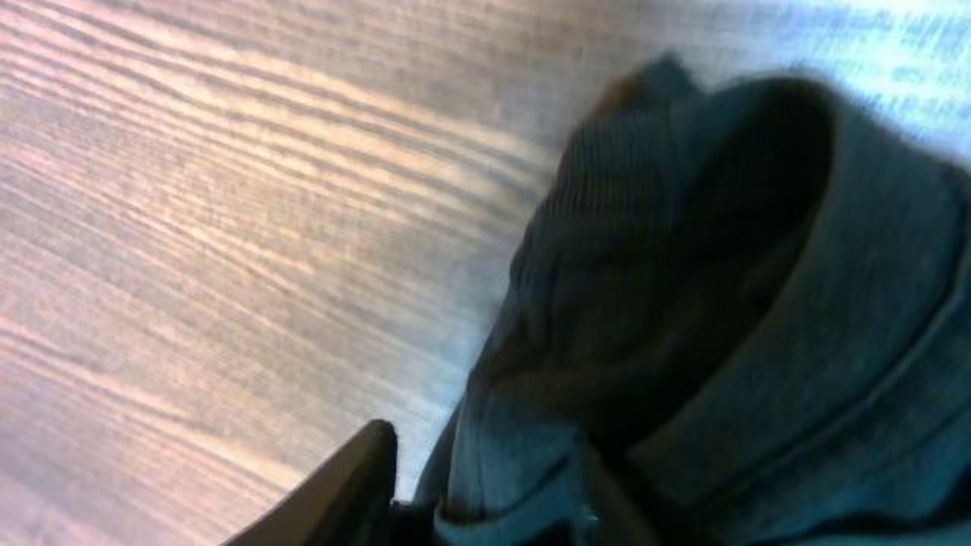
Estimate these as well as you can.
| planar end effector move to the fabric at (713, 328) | 2.0 inches right; 0.5 inches up. |
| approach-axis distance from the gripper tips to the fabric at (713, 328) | 0.9 inches. |
